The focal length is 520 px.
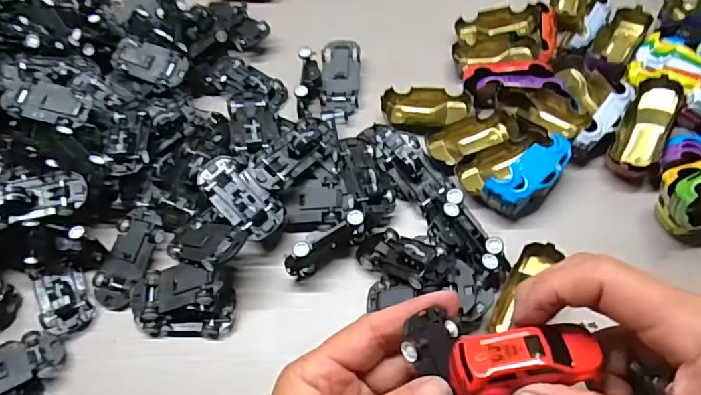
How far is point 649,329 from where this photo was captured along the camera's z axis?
19.5cm

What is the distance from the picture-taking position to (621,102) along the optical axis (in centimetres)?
34.8

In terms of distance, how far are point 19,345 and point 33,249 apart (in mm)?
61

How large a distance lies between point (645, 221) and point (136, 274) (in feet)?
1.076

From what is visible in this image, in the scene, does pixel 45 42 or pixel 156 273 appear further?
pixel 45 42

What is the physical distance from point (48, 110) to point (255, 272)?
188 millimetres

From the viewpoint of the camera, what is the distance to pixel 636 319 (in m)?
0.196

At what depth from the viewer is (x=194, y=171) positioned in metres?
0.345

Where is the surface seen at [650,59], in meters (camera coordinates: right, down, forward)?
(0.211, -0.097, 0.362)

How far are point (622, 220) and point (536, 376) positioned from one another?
0.550 ft

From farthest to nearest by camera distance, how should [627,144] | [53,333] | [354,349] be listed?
[627,144] → [53,333] → [354,349]

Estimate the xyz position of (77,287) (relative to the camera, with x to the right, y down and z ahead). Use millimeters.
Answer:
(-176, 58, 333)

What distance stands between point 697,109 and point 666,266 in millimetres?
103

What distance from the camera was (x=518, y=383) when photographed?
210 millimetres

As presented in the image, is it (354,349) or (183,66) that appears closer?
(354,349)

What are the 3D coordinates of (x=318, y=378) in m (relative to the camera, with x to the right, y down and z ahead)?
(-0.015, 0.082, 0.235)

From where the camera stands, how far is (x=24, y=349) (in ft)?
1.024

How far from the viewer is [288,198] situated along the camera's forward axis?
347 millimetres

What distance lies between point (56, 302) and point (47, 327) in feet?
0.050

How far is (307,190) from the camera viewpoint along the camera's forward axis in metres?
0.346

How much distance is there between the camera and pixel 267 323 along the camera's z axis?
320mm

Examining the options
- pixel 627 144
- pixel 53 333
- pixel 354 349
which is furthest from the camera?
pixel 627 144

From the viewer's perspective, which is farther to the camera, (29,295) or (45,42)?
(45,42)
